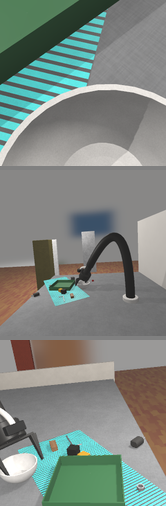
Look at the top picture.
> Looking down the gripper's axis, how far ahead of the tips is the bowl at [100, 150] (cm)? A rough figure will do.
2
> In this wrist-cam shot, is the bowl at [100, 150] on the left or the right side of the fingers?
right
